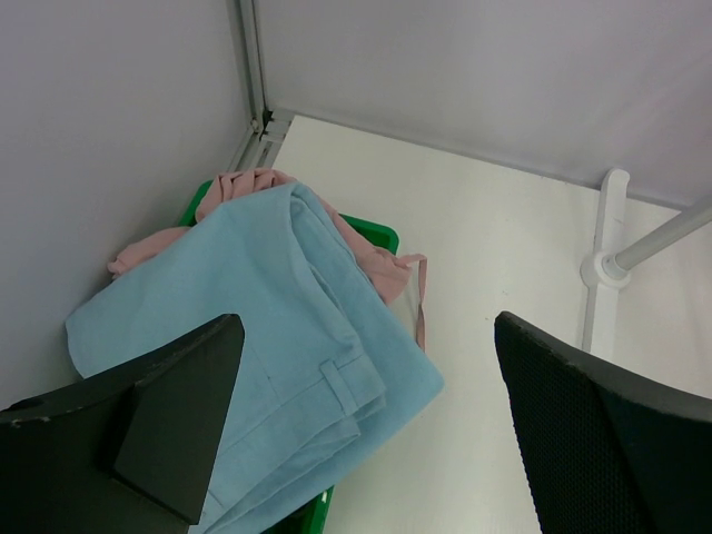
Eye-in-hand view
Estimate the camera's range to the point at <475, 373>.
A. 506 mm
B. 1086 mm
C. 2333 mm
A
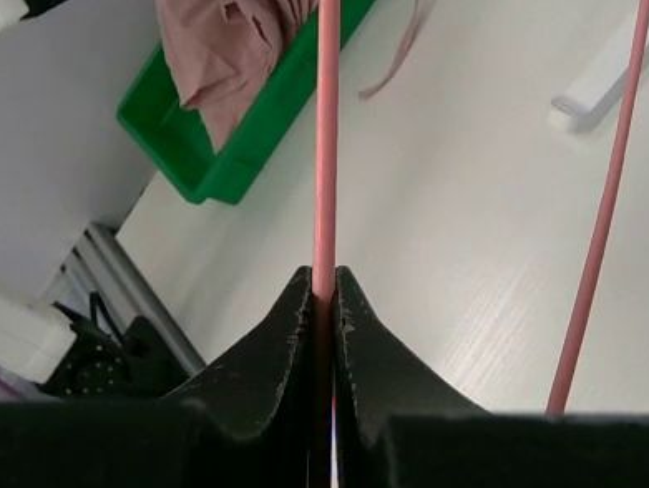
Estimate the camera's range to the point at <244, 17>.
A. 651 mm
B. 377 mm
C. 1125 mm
A
